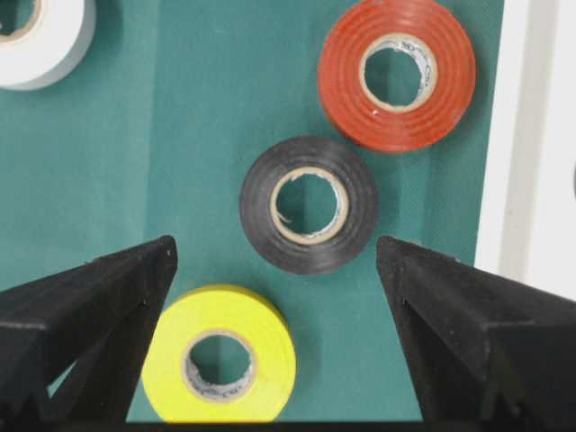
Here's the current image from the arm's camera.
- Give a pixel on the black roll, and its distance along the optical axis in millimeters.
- 308,205, 288 millimetres
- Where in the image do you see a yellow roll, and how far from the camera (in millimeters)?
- 219,354, 292 millimetres
